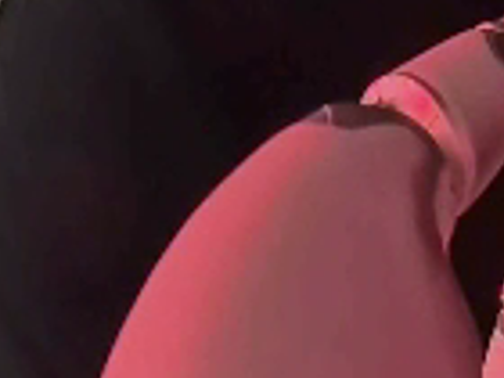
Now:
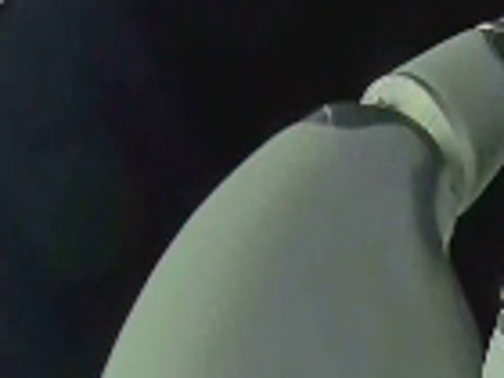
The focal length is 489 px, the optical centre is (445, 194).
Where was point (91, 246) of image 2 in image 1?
[108, 221]
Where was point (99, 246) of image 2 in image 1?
[115, 221]
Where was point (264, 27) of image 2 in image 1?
out of view
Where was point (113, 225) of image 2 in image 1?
[128, 198]
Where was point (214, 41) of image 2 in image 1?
[223, 8]
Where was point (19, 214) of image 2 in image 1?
[34, 197]
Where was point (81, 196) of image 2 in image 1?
[95, 173]
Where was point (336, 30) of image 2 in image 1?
out of view
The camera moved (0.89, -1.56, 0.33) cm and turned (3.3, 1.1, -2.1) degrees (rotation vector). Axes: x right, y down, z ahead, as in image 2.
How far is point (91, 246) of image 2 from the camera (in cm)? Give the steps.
Same point in image 1: (108, 221)
Lens distortion: too large to triangulate
Depth by eye ≈ 75.4 cm
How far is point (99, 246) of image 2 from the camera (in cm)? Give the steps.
Same point in image 1: (115, 221)
Lens distortion: too large to triangulate
Depth by eye ≈ 75.1 cm
